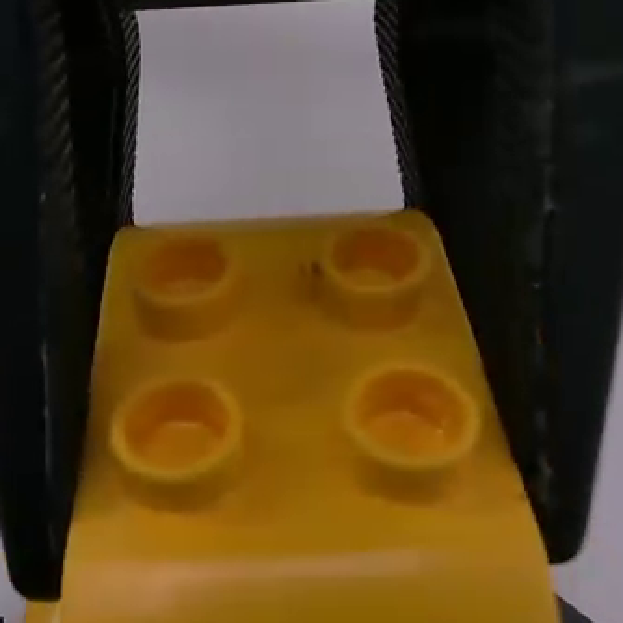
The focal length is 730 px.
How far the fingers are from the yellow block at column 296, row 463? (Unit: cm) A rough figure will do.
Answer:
5
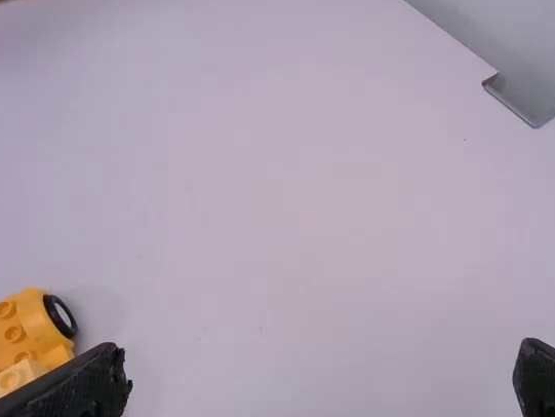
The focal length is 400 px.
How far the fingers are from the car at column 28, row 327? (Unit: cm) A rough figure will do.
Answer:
18
